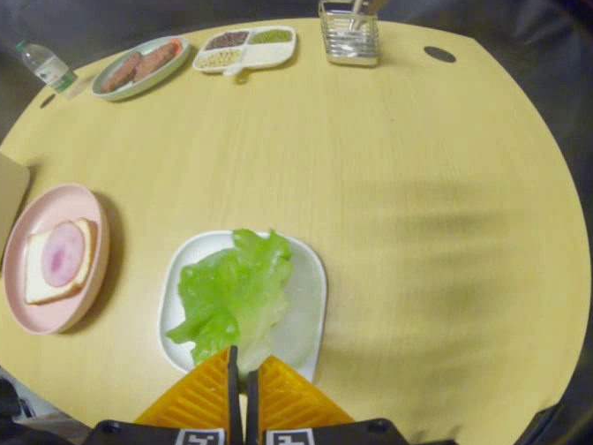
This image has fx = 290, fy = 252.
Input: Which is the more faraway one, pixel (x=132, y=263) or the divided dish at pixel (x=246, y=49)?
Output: divided dish at pixel (x=246, y=49)
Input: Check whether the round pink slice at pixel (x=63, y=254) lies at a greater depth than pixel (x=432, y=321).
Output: Yep.
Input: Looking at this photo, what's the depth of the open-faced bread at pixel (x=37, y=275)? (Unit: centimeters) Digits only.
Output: 23.7
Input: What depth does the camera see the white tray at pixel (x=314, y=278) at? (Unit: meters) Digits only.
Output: 0.226
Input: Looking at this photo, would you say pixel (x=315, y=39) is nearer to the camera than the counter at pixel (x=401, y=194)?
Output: Nope.
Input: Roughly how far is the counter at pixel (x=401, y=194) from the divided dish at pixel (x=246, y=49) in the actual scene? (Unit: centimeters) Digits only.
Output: 34.7
